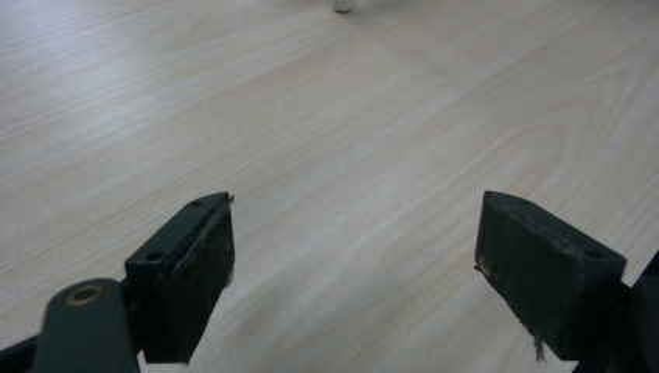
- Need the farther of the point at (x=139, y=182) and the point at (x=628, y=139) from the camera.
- the point at (x=628, y=139)
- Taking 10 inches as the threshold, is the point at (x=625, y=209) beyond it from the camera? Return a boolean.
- false
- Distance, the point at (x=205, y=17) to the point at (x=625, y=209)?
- about 10.1 inches
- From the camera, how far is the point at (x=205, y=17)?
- about 8.7 inches
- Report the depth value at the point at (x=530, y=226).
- about 2.9 inches
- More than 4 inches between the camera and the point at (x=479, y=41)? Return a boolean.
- true
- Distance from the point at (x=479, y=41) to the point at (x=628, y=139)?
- about 4.0 inches
